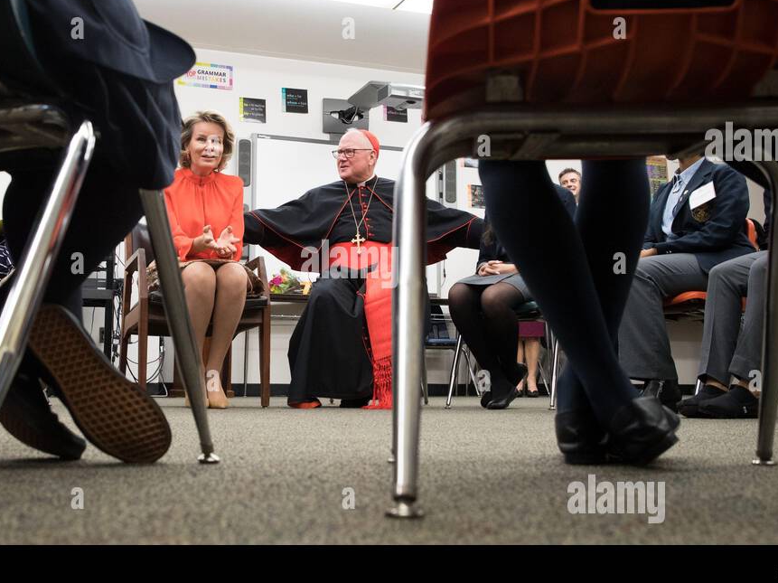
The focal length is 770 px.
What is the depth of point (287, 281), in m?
4.914
